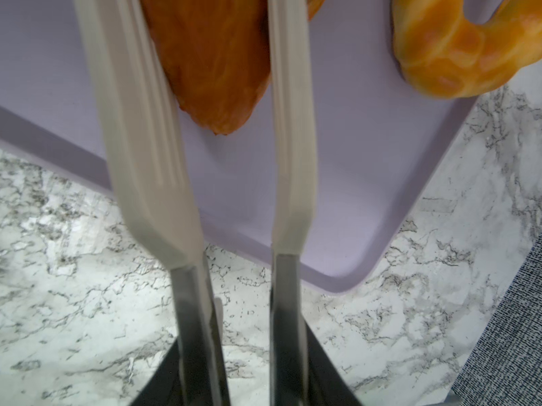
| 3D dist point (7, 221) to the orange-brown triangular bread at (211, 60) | 10.6 centimeters |
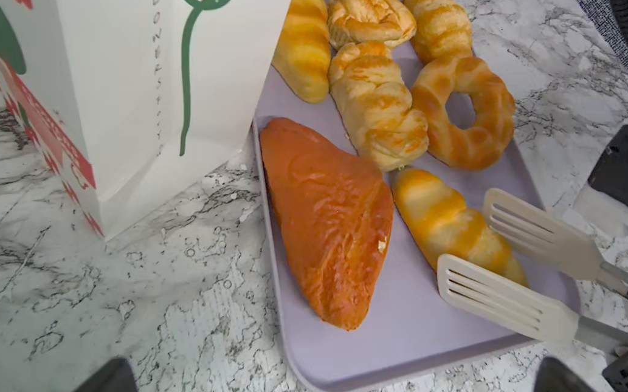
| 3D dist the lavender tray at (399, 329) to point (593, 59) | 51.0 centimeters |
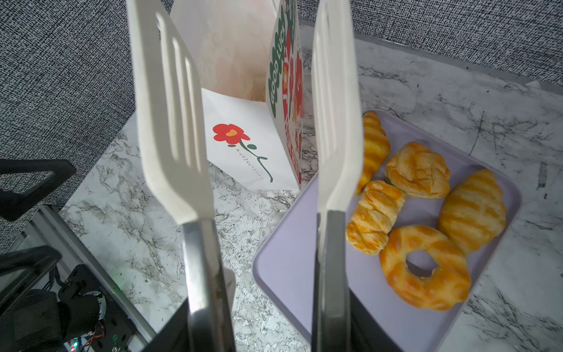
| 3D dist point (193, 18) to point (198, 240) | 22.3 centimeters |
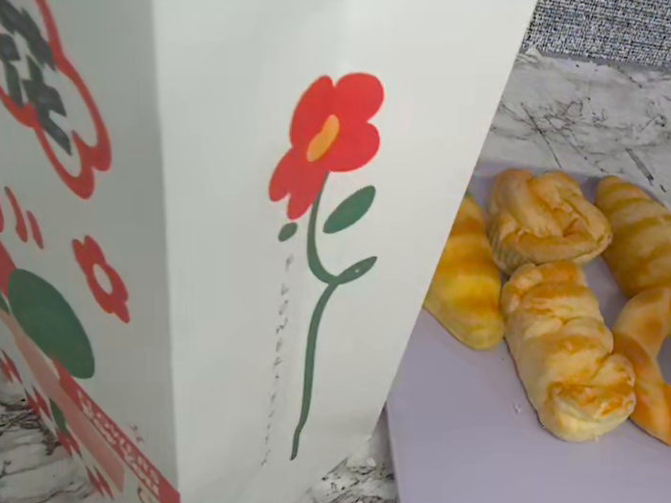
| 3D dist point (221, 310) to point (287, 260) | 2.1 centimeters |
